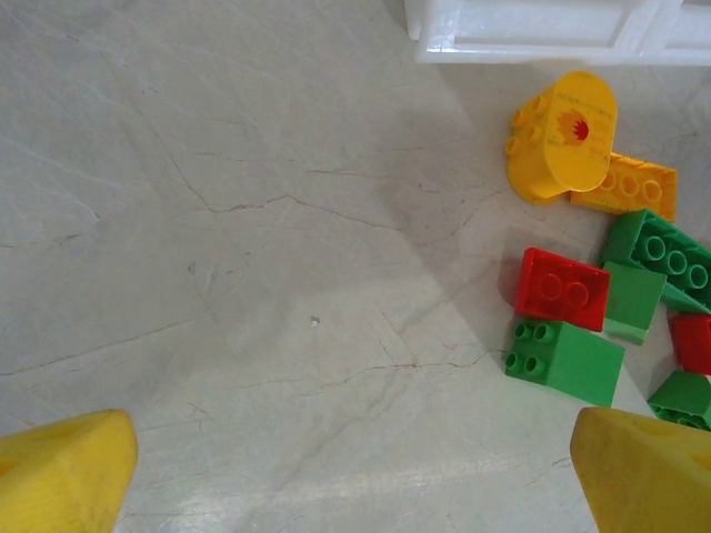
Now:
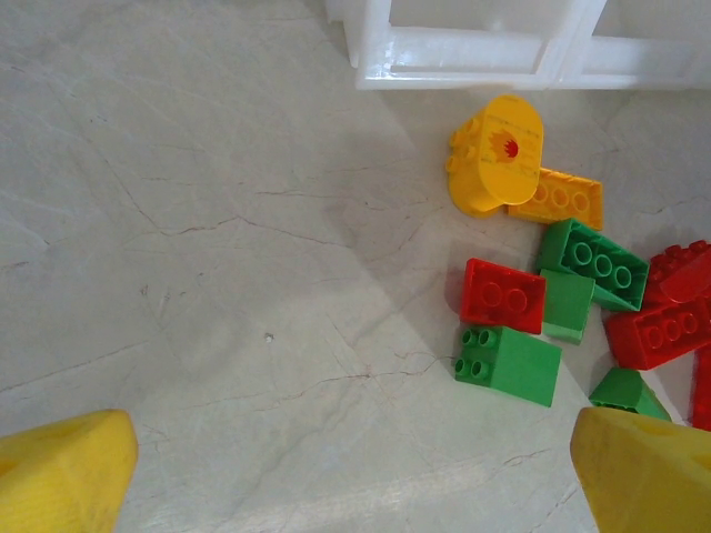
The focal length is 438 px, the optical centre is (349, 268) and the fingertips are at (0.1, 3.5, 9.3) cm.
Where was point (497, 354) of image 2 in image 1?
[554, 351]
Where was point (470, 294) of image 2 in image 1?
[528, 286]
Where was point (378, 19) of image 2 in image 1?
out of view
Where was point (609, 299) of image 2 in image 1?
[680, 299]
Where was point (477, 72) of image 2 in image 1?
[547, 45]
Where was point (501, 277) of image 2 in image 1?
[562, 268]
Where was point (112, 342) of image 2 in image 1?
[159, 319]
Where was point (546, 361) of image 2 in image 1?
[606, 361]
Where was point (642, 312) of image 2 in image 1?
out of view
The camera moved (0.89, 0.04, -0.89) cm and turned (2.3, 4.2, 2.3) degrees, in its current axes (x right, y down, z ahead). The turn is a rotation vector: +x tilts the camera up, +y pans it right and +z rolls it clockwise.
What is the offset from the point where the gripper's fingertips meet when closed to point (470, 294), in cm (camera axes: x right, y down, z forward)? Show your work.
In image 1: (528, 286)
Lens distortion: small
Corrected for the turn = (528, 286) rotated by (-2.3, -4.2, -2.3) degrees = (493, 297)
Shift in x = 493 − 470 = 23 px
Pixels from centre = 493 − 349 = 144 px
Depth = (focal length × move right − pixels from centre × move ahead) ÷ shift = (438 × 0.89 − 144 × (-0.89)) ÷ 23 = (389.82 − (-128.16)) ÷ 23 = 517.98 ÷ 23 = 22.5 cm
Right of the camera = (x − centre x) × depth ÷ focal length = (470 − 349) × 22.5 ÷ 438 = 6.2 cm
Down from the camera = (y − centre y) × depth ÷ focal length = (294 − 268) × 22.5 ÷ 438 = 1.3 cm
From the fingertips = (right, down, depth) − fingertips = (6.2, 1.3, 22.5) − (0.1, 3.5, 9.3) = (6.1, -2.2, 13.2) cm
Between the fingers? no
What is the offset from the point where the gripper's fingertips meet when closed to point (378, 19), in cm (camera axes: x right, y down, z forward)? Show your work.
In image 1: out of view, so can't triangulate
Depth by eye ≈ 19.5 cm
Right of the camera = (x − centre x) × depth ÷ focal length = (378 − 349) × 19.5 ÷ 438 = 1.3 cm
Down from the camera = (y − centre y) × depth ÷ focal length = (19 − 268) × 19.5 ÷ 438 = -11.1 cm
From the fingertips = (right, down, depth) − fingertips = (1.3, -11.1, 19.5) − (0.1, 3.5, 9.3) = (1.2, -14.6, 10.2) cm
Between the fingers? no
